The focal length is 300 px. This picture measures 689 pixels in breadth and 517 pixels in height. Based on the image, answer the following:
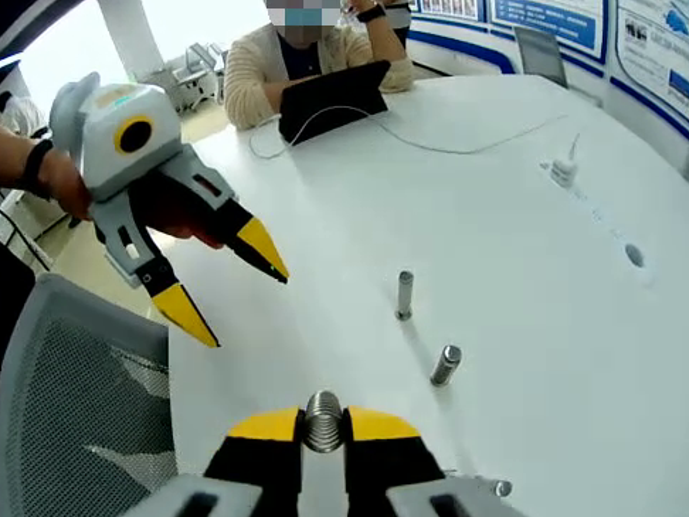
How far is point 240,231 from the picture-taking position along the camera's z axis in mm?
188

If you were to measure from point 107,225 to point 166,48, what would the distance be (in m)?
4.62

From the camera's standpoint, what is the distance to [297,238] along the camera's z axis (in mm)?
356

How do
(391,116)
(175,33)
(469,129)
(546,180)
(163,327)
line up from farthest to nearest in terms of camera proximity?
(175,33)
(391,116)
(469,129)
(546,180)
(163,327)

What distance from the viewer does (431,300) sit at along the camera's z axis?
0.28m

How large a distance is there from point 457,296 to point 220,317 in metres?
0.24

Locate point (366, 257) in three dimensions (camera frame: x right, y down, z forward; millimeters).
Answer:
(24, -2, 323)

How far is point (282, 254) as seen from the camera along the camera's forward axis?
34.1 centimetres

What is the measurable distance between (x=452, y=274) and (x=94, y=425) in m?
0.40

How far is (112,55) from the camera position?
248.0 cm

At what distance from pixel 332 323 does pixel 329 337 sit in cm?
1.5

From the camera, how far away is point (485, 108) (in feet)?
1.82

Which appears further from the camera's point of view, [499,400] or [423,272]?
[423,272]

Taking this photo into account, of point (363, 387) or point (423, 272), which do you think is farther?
point (423, 272)

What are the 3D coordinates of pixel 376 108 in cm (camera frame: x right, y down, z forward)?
(7.0, -31.4, 56.6)

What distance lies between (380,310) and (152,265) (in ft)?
0.66

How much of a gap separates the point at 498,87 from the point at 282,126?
24.17 inches

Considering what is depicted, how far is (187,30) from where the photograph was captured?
2.77 metres

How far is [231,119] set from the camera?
601 mm

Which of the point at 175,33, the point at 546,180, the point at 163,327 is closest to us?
the point at 163,327

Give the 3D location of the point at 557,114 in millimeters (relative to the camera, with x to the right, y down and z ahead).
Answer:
(540, -364, 539)

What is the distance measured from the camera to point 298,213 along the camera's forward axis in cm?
38.6

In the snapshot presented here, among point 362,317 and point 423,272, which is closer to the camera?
point 362,317
